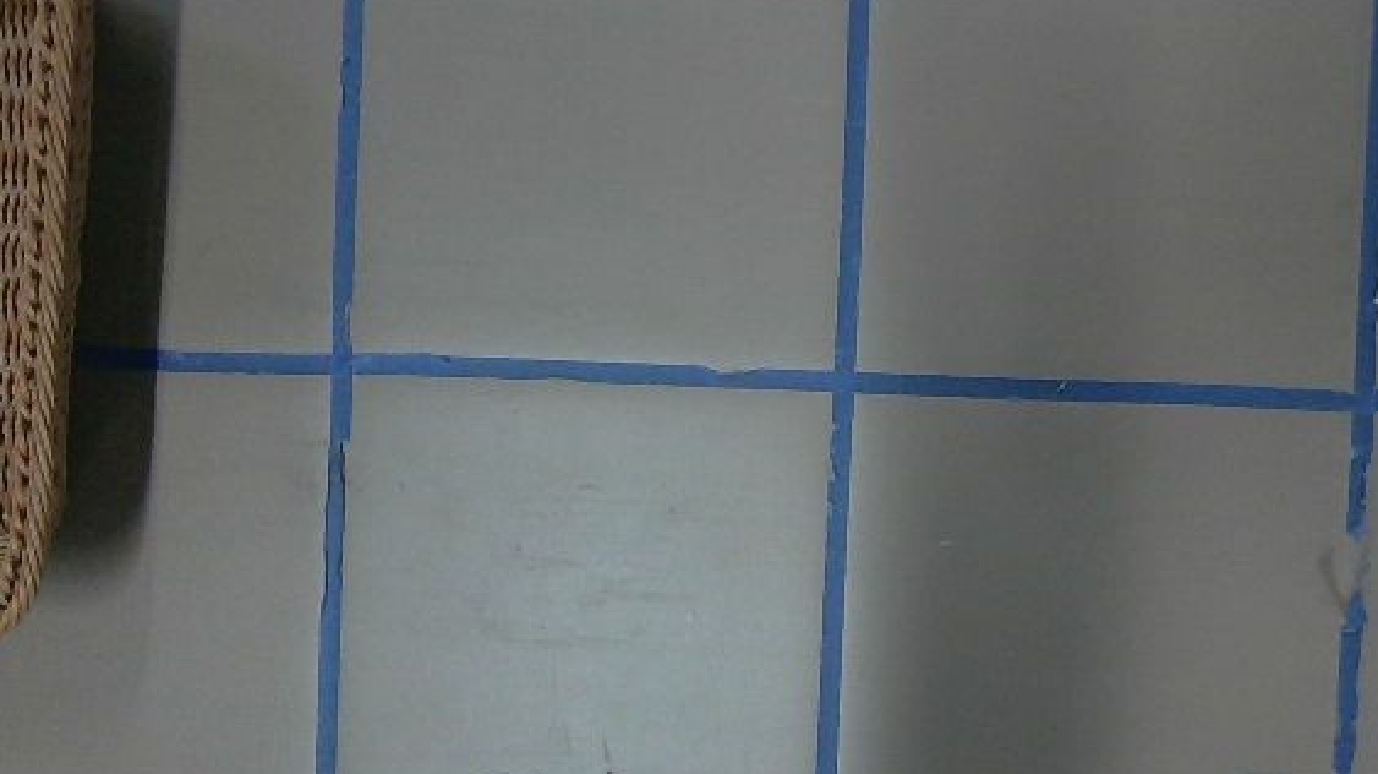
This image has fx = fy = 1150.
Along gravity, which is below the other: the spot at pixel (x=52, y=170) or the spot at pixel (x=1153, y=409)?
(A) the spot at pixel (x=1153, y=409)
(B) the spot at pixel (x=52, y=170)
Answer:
A
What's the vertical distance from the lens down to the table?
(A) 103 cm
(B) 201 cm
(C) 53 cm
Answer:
C
